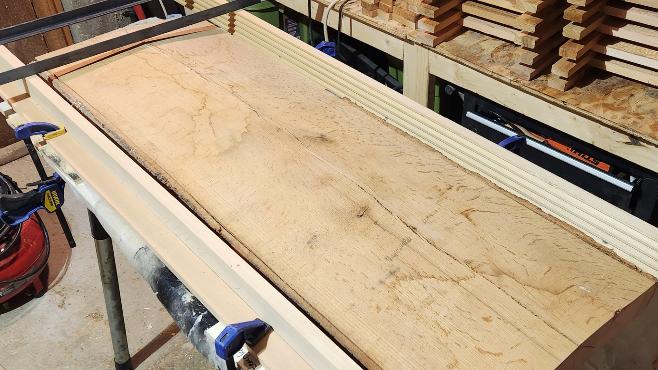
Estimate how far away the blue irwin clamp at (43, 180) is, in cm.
146.4
